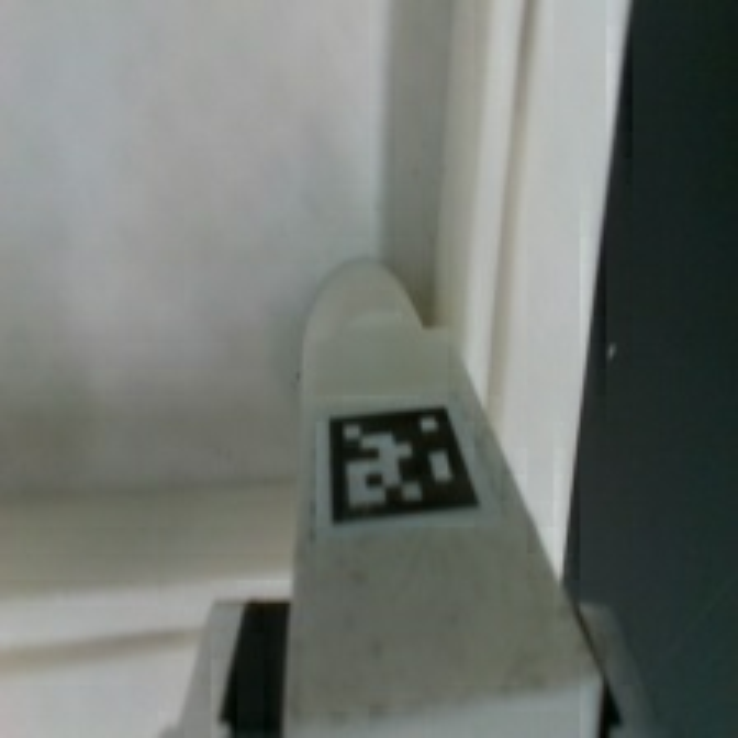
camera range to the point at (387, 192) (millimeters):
135
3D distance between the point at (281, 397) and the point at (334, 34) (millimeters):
54
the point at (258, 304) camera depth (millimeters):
134
